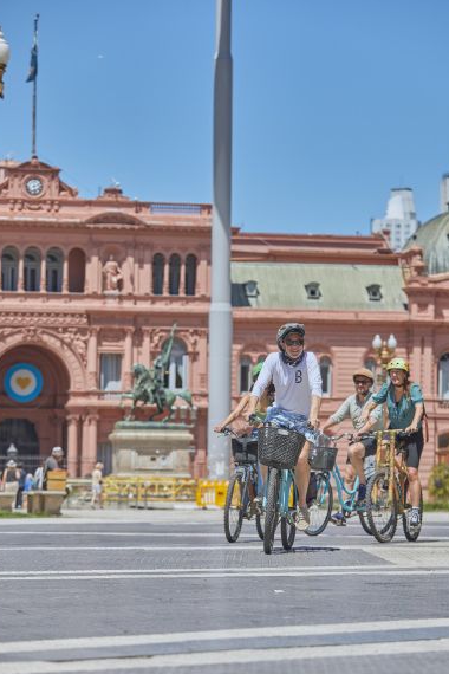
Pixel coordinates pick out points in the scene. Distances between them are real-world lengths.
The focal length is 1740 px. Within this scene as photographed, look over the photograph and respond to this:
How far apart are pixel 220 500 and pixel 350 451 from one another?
65.8 feet

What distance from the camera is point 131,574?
460 inches

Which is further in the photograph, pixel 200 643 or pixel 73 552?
pixel 73 552

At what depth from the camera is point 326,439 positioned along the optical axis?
1759cm

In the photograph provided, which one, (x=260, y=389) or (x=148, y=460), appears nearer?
(x=260, y=389)

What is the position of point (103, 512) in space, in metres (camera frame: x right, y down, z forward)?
(-2.31, 3.35, 33.08)

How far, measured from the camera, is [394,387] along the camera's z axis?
15846 mm

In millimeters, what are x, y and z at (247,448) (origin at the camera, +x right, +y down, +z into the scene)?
(194, 938, 14569)

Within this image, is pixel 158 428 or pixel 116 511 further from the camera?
pixel 158 428

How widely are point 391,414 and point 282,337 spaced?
2.25m

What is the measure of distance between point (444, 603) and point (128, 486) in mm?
36418

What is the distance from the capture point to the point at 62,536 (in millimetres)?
17135

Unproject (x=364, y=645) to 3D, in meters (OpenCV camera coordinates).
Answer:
(0.62, 1.37, 7.72)

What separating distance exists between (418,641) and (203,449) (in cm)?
7141

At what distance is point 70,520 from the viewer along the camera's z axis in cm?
2334

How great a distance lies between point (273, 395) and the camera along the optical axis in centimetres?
1506

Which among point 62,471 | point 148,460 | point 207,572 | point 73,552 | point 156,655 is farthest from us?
point 148,460

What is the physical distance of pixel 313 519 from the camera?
1636 cm

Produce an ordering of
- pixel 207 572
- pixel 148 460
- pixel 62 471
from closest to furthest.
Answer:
1. pixel 207 572
2. pixel 62 471
3. pixel 148 460

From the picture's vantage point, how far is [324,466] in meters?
15.0

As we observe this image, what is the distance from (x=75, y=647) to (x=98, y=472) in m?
42.8

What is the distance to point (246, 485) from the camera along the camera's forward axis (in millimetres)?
14457

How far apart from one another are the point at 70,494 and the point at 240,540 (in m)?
31.1
